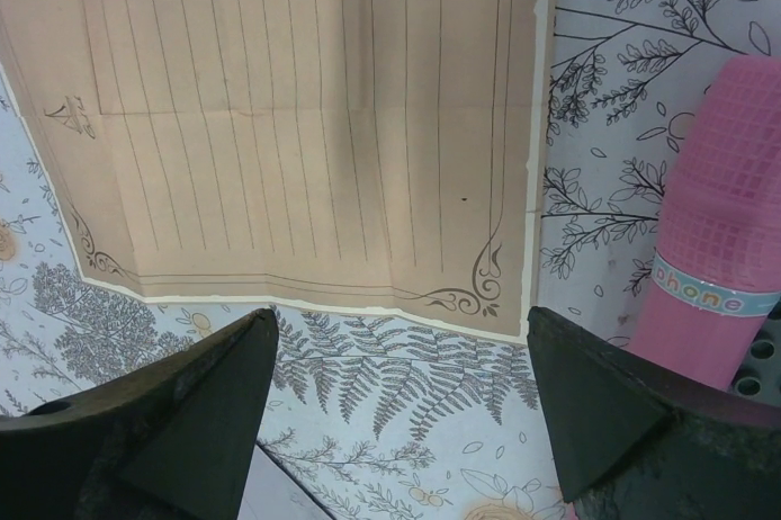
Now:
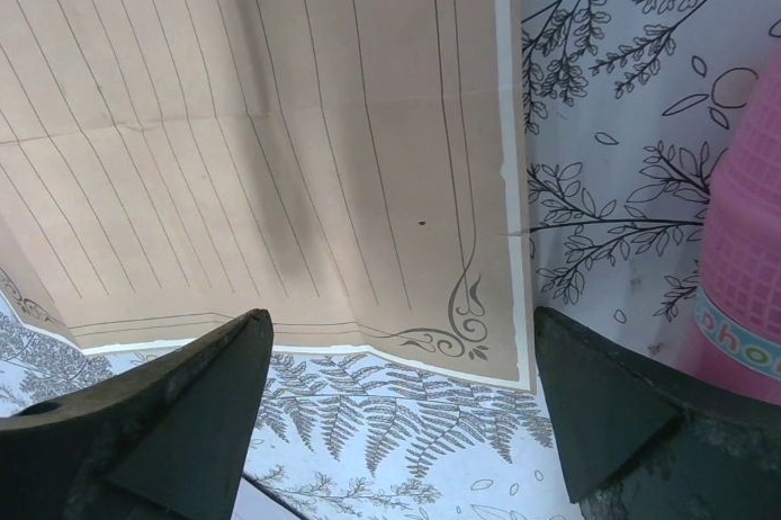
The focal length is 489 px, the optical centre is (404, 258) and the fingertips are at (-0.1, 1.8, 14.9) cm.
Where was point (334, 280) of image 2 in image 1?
[383, 247]
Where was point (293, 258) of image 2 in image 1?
[353, 226]
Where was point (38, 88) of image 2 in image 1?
[180, 74]
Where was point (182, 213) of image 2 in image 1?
[267, 184]
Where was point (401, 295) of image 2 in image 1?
[436, 259]
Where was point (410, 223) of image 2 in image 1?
[455, 199]
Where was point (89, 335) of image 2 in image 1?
[155, 285]
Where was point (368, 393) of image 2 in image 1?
[388, 354]
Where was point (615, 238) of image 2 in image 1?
[599, 227]
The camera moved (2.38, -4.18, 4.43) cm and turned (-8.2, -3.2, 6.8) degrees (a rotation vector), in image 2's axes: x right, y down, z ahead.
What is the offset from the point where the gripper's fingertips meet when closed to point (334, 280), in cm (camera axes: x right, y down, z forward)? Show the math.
In image 1: (383, 247)
Lens distortion: small
Without the rotation = (383, 247) rotated by (8.2, 3.2, -6.8) degrees = (405, 177)
Parallax in y = 177 - 280 = -103 px
Pixels from centre = 177 - 258 = -81 px
Depth = (focal length × move down - pixels from centre × move ahead) / parallax = (489 × (-4.18) - (-81) × 4.43) / (-103) = (-2044.02 - (-358.83)) / (-103) = -1685.19 / (-103) = 16.4 cm
Right of the camera = (x - centre x) × depth / focal length = (334 - 404) × 16.4 / 489 = -2.3 cm
Down from the camera = (y - centre y) × depth / focal length = (280 - 258) × 16.4 / 489 = 0.7 cm
Offset = (right, down, depth) - fingertips = (-2.3, 0.7, 16.4) - (-0.1, 1.8, 14.9) = (-2.2, -1.1, 1.5) cm
Between the fingers? no
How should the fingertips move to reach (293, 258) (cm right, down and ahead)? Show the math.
In image 1: (353, 226)
Lens distortion: small
Without the rotation = (353, 226) rotated by (8.2, 3.2, -6.8) degrees = (372, 160)
Parallax in y = 160 - 258 = -98 px
Pixels from centre = 160 - 258 = -98 px
Depth = (focal length × move down - pixels from centre × move ahead) / parallax = (489 × (-4.18) - (-98) × 4.43) / (-98) = (-2044.02 - (-434.14)) / (-98) = -1609.88 / (-98) = 16.4 cm
Right of the camera = (x - centre x) × depth / focal length = (293 - 404) × 16.4 / 489 = -3.7 cm
Down from the camera = (y - centre y) × depth / focal length = (258 - 258) × 16.4 / 489 = 0.0 cm
Offset = (right, down, depth) - fingertips = (-3.7, 0.0, 16.4) - (-0.1, 1.8, 14.9) = (-3.6, -1.8, 1.5) cm
Between the fingers? no
